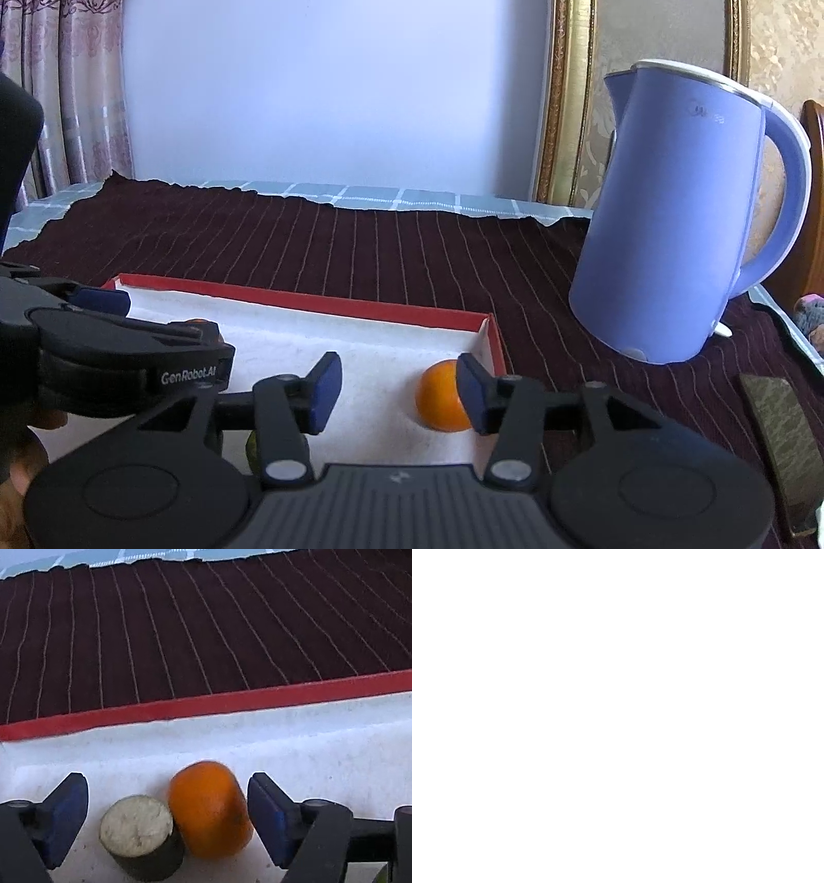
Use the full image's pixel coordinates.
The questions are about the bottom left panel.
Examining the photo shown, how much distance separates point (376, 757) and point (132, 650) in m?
0.200

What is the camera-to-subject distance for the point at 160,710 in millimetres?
229

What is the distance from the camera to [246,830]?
17.9 centimetres

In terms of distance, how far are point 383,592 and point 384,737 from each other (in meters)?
0.182

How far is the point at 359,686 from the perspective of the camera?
22.4 cm

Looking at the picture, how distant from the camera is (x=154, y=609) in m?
0.377

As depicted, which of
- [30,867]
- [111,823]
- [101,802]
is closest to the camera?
[30,867]

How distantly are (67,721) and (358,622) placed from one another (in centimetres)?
23.2

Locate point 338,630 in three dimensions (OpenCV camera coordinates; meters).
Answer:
(0.103, -0.064, 0.320)

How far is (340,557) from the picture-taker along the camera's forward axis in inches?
16.15

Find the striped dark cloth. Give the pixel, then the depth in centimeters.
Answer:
(115, 641), 34.7 centimeters

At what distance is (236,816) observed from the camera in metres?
0.175

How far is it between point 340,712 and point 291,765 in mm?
40

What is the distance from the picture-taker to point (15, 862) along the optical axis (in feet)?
0.242

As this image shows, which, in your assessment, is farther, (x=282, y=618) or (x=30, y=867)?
(x=282, y=618)

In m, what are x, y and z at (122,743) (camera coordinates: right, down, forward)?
(-0.046, 0.016, 0.237)

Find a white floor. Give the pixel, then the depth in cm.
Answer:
[327, 747], 23.3 cm

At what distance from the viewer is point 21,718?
0.289 meters

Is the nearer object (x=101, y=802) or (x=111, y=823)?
(x=111, y=823)
